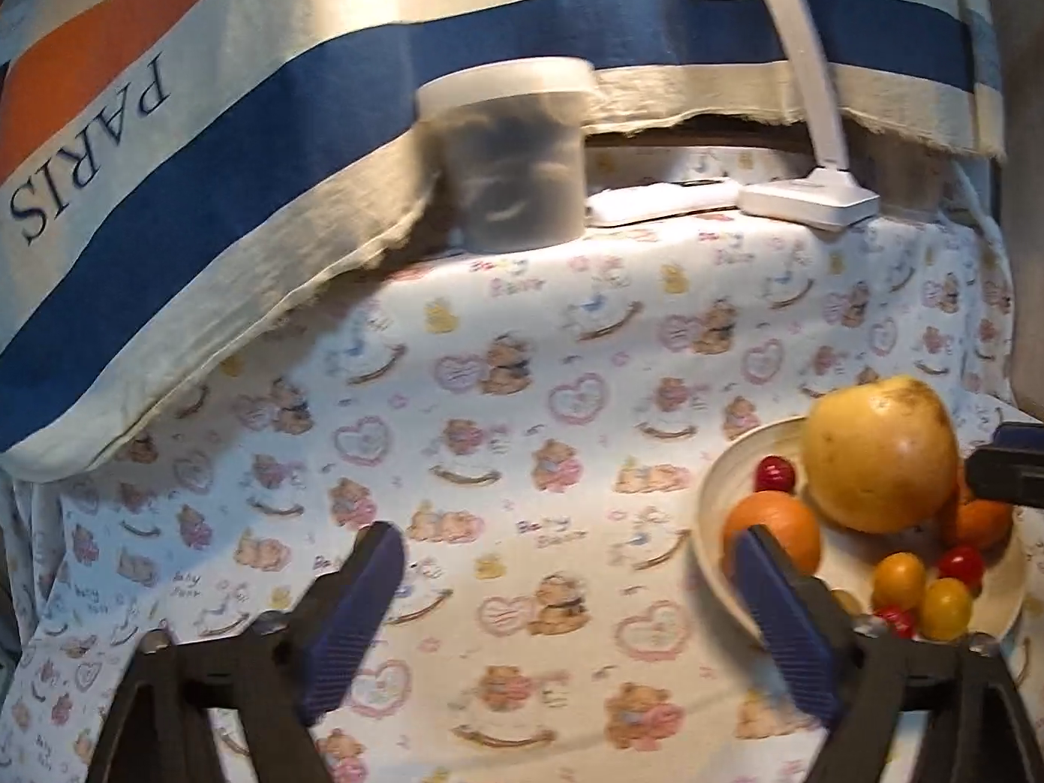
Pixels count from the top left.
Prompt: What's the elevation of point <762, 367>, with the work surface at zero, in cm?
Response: Its height is 5 cm.

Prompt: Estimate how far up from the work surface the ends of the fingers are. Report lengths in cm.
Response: The tips are 9 cm up.

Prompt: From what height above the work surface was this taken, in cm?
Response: It's 19 cm up.

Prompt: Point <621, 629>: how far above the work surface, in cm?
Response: Its height is 0 cm.

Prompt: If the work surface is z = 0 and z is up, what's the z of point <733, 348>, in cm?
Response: It's 7 cm up.

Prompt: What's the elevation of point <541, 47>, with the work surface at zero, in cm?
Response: Its height is 28 cm.

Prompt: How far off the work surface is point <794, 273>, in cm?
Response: It's 11 cm up.

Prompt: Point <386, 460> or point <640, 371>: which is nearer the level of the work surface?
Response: It's point <386, 460>.

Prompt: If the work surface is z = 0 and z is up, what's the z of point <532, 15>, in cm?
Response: It's 30 cm up.

